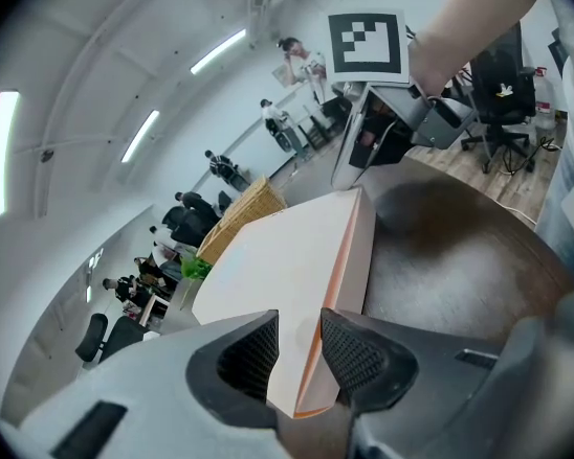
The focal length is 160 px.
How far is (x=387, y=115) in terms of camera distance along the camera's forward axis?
11.8 cm

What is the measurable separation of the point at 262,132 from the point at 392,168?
14.857 feet

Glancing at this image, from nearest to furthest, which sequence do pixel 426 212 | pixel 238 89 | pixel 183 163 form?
pixel 426 212 → pixel 238 89 → pixel 183 163

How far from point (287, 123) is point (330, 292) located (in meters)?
3.694

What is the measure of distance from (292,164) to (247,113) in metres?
1.818

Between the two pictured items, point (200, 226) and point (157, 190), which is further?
point (157, 190)

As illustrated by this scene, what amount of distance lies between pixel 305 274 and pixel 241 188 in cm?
351.8

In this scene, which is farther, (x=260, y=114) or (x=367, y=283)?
(x=260, y=114)

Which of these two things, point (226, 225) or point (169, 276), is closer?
point (226, 225)

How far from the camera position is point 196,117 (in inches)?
129.35

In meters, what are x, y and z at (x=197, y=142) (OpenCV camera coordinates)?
(-2.365, -2.270, 3.607)

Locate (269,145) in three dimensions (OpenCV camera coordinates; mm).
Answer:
(-501, -2333, 4132)

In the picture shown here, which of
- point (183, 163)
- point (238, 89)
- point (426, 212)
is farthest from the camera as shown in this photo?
point (183, 163)

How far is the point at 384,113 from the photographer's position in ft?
0.384

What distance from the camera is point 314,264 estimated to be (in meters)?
0.140

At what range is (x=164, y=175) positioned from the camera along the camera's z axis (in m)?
3.737

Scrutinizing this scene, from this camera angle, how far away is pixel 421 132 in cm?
11.3

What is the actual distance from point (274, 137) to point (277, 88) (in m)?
1.737

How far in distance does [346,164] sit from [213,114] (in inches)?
185.54

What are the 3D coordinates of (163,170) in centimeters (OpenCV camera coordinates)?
(-340.0, -161.3, 367.9)

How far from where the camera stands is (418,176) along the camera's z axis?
0.199m

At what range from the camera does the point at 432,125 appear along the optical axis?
0.102 meters

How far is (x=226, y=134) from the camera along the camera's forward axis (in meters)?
3.706
